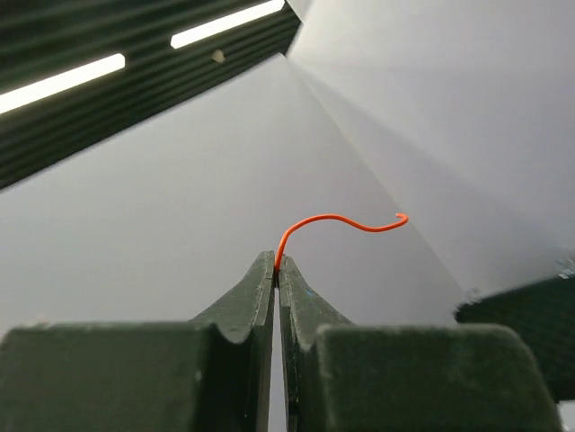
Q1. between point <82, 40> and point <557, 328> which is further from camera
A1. point <82, 40>

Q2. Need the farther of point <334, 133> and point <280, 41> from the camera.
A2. point <280, 41>

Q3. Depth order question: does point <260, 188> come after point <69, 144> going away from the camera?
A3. no

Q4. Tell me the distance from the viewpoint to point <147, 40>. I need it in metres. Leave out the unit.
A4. 2.24

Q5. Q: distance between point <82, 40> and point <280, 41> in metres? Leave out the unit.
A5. 2.21

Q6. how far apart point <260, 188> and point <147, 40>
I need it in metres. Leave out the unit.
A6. 2.00

